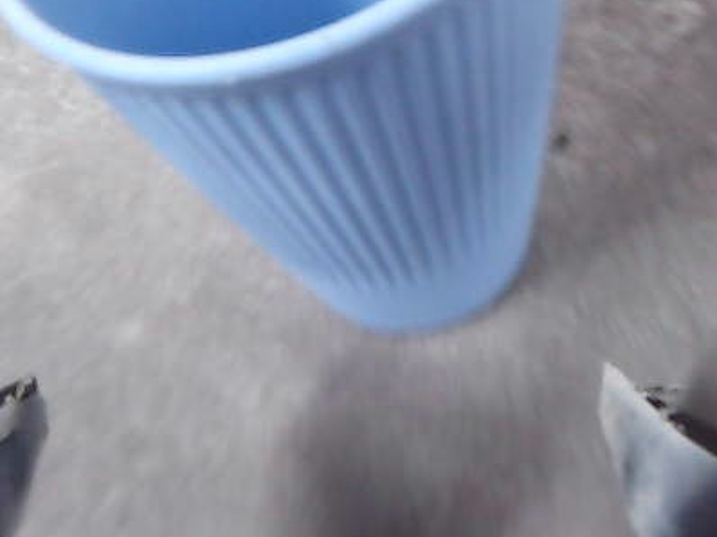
To point right at the blue ribbed cup, I need to shift 0.3cm left and 5.8cm up.
The gripper's remaining advance to be level with the blue ribbed cup is 6.4cm.
